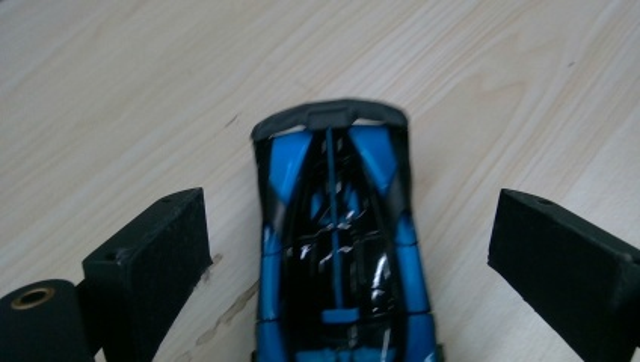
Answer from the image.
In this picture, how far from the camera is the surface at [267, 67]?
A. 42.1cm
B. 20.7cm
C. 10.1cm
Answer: B
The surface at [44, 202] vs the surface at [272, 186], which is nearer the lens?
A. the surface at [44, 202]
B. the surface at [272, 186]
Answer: B
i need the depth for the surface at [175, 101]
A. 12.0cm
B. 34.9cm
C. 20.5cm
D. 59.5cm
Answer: C
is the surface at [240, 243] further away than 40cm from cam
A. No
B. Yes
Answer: A
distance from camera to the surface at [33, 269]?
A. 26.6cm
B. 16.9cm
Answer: B
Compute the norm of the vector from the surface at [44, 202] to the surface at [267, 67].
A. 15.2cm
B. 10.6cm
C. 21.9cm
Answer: A
